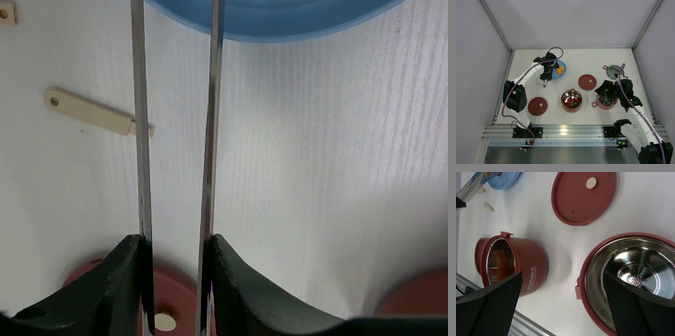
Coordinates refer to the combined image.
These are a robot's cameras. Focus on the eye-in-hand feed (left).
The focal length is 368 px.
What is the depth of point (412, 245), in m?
0.244
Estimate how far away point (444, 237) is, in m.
0.237
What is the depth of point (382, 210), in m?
0.236
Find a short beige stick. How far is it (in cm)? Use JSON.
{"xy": [92, 112], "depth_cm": 23.5}
